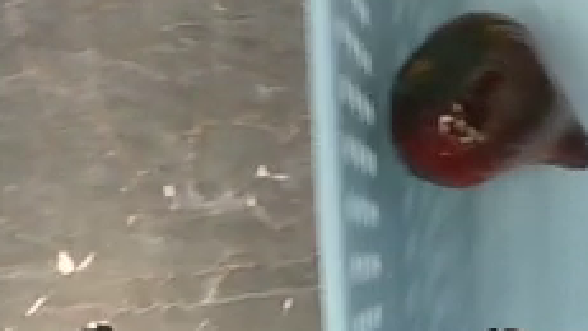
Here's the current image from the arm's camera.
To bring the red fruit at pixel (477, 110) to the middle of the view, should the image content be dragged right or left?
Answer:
Left.
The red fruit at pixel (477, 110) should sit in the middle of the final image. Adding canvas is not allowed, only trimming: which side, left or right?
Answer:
Left.
